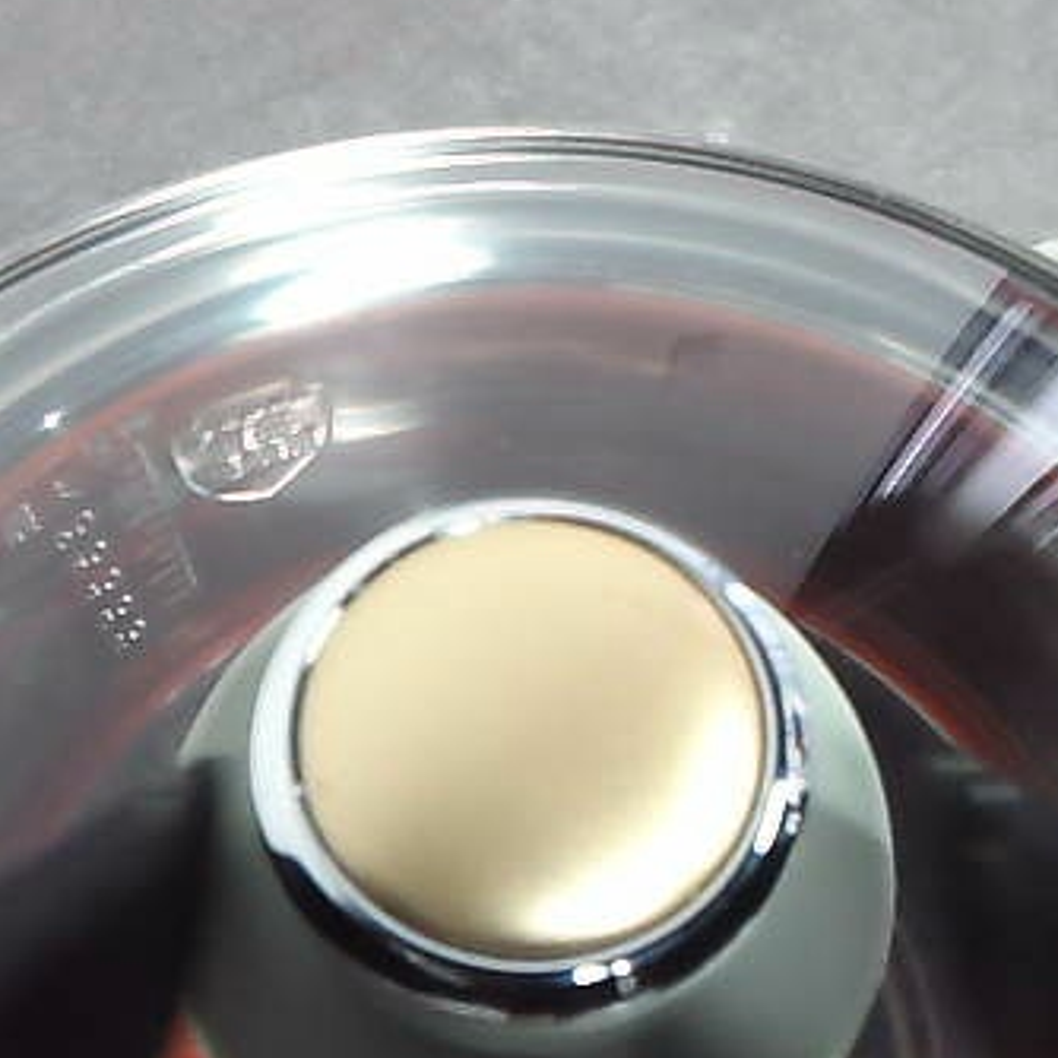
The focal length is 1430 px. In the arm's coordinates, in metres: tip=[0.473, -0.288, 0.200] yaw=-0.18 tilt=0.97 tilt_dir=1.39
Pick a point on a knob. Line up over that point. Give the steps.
Knob: at (527, 739)
Spot straight below the gripper: (573, 799)
Offset right in the image ≈ -0.003 m
Offset up in the image ≈ 0.000 m
Image right, in the arm's axes = (cos(yaw), sin(yaw)) = (cos(-0.18), sin(-0.18)) = (0.984, -0.179)
Image up, in the arm's axes = (-sin(yaw), cos(yaw)) = (0.179, 0.984)
Move = offset right × image right + offset up × image up = -0.003 × (0.984, -0.179) + 0.000 × (0.179, 0.984) = (-0.003, 0.001) m
Target = tip + move = (0.473, -0.288) + (-0.003, 0.001) = (0.470, -0.287) m
Length of the move = √((-0.003)² + 0.001²) = 0.003 m
Lined up before moving (within 0.02 m)? 0.003 < 0.02, so yes
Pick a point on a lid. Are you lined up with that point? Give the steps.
Lid: at (492, 353)
Spot straight below the gripper: (573, 799)
Offset right in the image ≈ -0.012 m
Offset up in the image ≈ 0.094 m
Image right, in the arm's axes = (cos(yaw), sin(yaw)) = (cos(-0.18), sin(-0.18)) = (0.984, -0.179)
Image up, in the arm's axes = (-sin(yaw), cos(yaw)) = (0.179, 0.984)
Move = offset right × image right + offset up × image up = -0.012 × (0.984, -0.179) + 0.094 × (0.179, 0.984) = (0.005, 0.095) m
Target = tip + move = (0.473, -0.288) + (0.005, 0.095) = (0.478, -0.193) m
Length of the move = √(0.005² + 0.095²) = 0.095 m
Lined up (within 0.02 m)? 0.095 ≥ 0.02, so no
